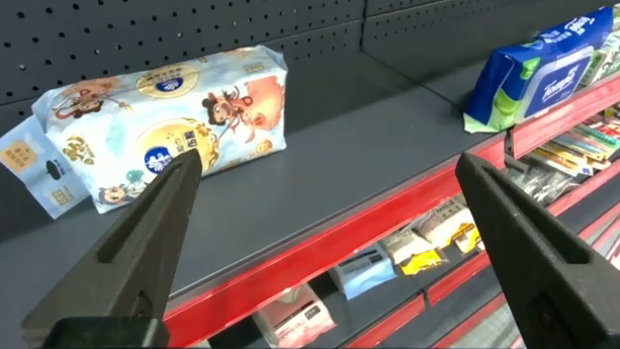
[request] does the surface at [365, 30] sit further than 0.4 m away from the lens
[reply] Yes.
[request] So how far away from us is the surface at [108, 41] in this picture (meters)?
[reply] 0.420 m, roughly.
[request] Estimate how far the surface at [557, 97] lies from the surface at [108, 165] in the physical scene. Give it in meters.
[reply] 0.510 m
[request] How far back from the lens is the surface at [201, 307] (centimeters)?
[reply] I'd estimate 28.6 cm.
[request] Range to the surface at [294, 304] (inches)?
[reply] Approximately 24.9 in.
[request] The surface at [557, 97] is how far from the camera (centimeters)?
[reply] Roughly 41.7 cm.
